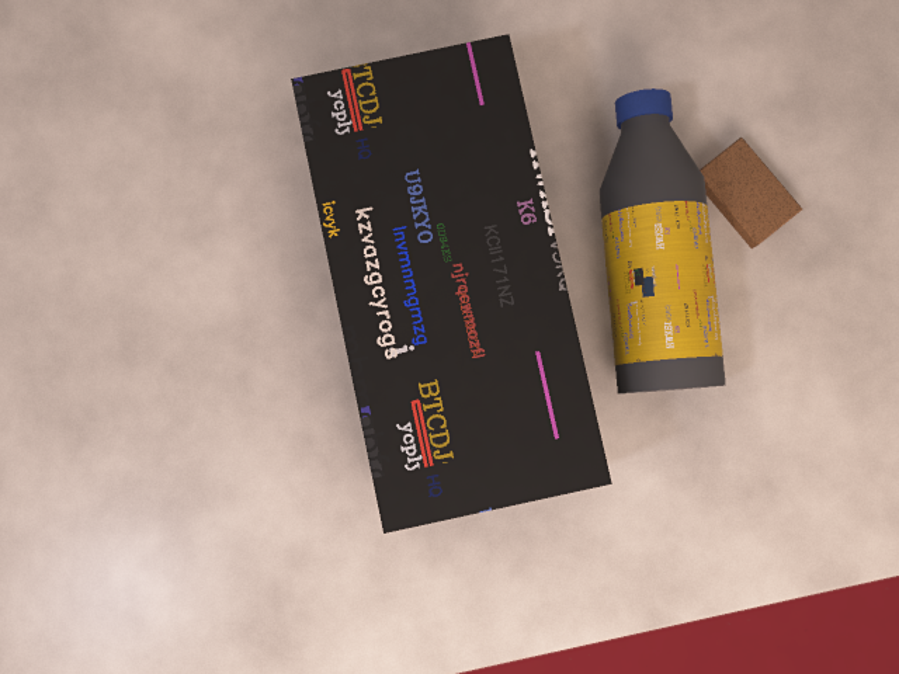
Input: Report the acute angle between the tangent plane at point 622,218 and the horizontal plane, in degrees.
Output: 49
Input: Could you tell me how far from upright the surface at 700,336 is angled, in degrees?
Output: 67
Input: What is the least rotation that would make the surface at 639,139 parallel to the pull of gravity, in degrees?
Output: 54
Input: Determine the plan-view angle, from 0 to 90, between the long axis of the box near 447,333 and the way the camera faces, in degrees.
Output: 13
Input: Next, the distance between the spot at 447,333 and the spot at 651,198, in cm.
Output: 12.7
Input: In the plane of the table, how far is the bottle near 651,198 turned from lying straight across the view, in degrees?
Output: 86
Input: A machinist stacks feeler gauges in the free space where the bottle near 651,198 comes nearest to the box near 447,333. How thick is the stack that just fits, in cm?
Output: 2.2
